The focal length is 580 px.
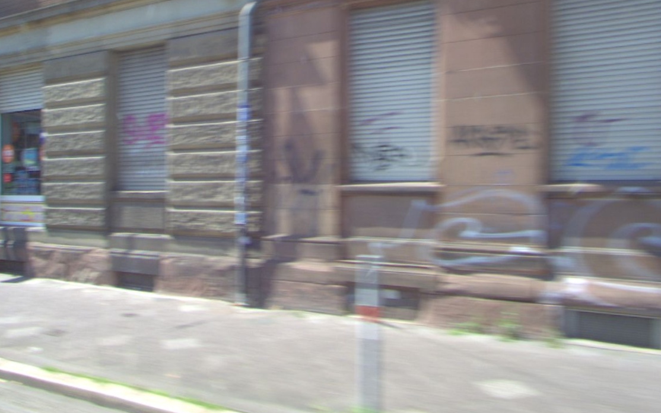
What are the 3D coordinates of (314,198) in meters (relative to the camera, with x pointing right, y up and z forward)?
(-0.20, 0.09, 6.79)

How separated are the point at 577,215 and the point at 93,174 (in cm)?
624

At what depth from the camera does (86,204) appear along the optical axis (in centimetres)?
832

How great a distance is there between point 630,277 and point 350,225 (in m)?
2.68

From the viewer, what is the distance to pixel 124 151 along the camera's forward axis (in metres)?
8.26

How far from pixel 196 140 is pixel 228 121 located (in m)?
0.54

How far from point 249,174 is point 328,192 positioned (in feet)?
3.47

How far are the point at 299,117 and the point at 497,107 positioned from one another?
7.12ft

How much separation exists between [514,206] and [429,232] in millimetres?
875

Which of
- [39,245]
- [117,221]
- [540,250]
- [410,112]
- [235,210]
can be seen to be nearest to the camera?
[540,250]

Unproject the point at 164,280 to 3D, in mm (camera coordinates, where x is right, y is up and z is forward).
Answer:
(-2219, -962, 7611)

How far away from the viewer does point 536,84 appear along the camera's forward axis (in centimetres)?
576

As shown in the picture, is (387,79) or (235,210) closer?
(387,79)

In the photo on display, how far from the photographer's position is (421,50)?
6.47m

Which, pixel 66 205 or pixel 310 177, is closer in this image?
pixel 310 177

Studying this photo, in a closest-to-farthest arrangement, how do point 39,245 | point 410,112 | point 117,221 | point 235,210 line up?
point 410,112, point 235,210, point 117,221, point 39,245

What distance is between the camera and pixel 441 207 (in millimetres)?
6209

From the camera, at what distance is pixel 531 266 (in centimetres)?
577

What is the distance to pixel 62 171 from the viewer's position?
8.46 meters

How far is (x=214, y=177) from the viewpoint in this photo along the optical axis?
24.0 ft

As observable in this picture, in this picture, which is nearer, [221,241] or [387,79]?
[387,79]

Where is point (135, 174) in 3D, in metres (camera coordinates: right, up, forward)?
(-2.83, 0.44, 8.17)

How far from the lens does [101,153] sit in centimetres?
817
